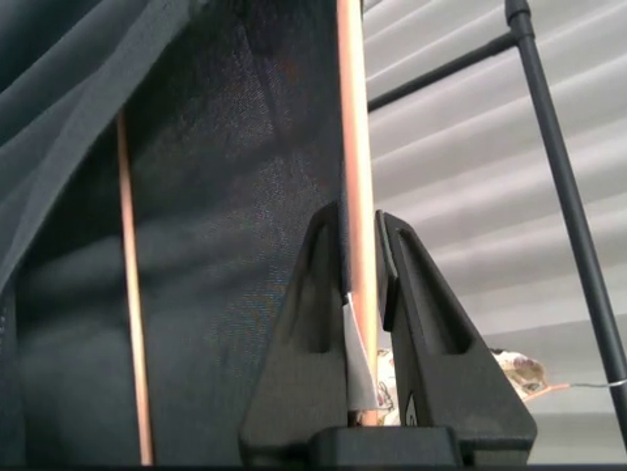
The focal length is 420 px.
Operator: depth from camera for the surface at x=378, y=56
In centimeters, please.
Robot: Roughly 161.3 cm.
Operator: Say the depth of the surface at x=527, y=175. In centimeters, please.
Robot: That's 115.6 cm.
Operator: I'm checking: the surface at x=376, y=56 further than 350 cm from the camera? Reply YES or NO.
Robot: NO
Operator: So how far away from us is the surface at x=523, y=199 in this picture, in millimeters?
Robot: 1146 mm from the camera.
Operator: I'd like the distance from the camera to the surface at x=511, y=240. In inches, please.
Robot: It's 44.9 in away.
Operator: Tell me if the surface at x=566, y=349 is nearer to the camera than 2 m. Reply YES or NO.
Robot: YES
